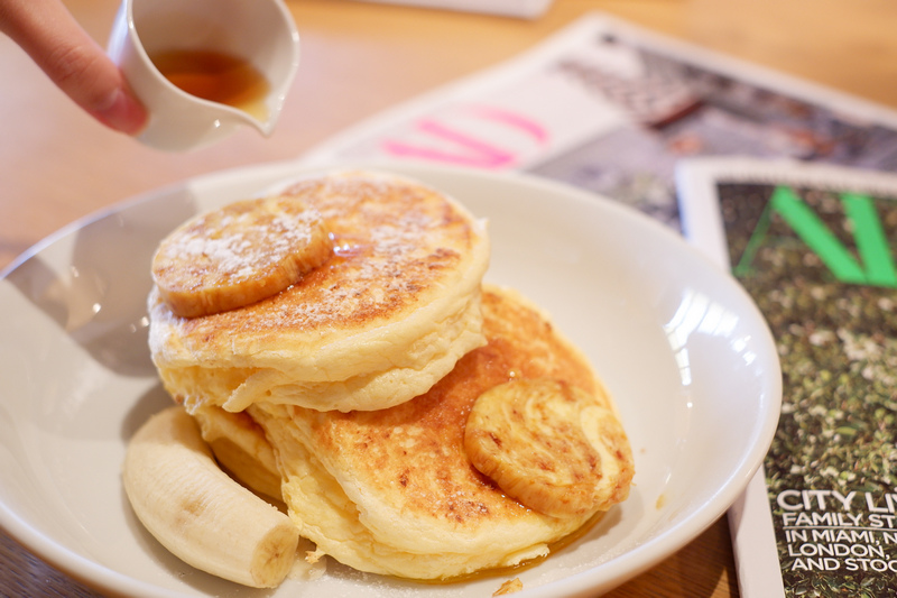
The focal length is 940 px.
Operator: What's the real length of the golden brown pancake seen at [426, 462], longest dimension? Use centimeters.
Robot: 10.2 centimeters
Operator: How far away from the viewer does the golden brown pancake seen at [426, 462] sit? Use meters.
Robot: 0.295 meters
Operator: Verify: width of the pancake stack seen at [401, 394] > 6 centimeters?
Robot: Yes
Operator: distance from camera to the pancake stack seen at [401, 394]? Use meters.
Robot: 0.296 meters
